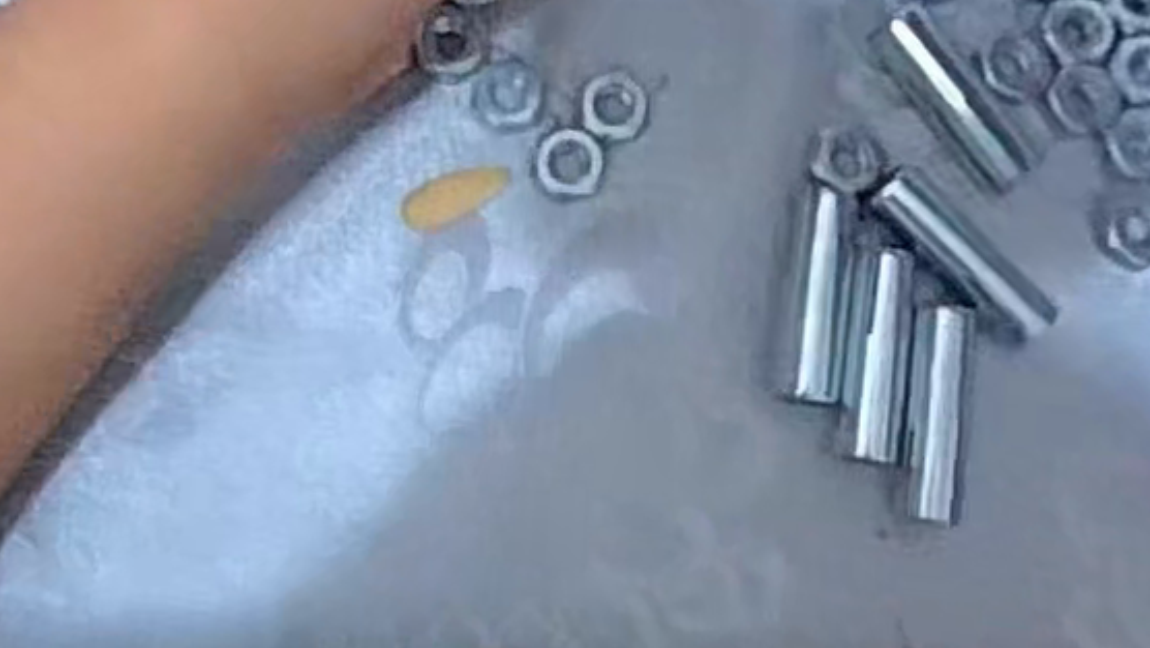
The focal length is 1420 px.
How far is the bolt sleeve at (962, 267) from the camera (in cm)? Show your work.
Edges: (881, 177), (1044, 333)
Physical size ~ 4.2 cm
Size in pixels = sqrt((1044 - 881)**2 + (333 - 177)**2) = 226 px
Distance = focal length * physical size / size in pixels = 1420 * 4.2 / 226 = 26.4 cm
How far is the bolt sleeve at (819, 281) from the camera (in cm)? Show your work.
Edges: (826, 184), (809, 405)
Physical size ~ 4.1 cm
Size in pixels = sqrt((826 - 809)**2 + (405 - 184)**2) = 222 px
Distance = focal length * physical size / size in pixels = 1420 * 4.1 / 222 = 26.2 cm
